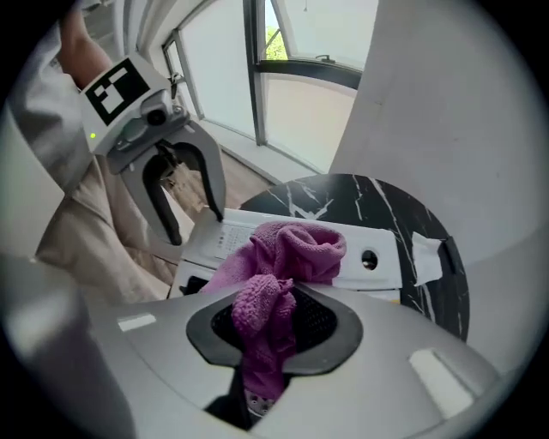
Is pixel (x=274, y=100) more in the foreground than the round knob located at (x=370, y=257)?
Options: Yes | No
No

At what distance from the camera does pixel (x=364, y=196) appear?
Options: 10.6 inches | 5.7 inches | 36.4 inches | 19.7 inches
10.6 inches

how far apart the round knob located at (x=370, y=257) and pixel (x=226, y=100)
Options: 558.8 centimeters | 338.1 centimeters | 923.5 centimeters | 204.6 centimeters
204.6 centimeters

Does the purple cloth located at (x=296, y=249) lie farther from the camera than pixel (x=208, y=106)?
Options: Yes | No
No

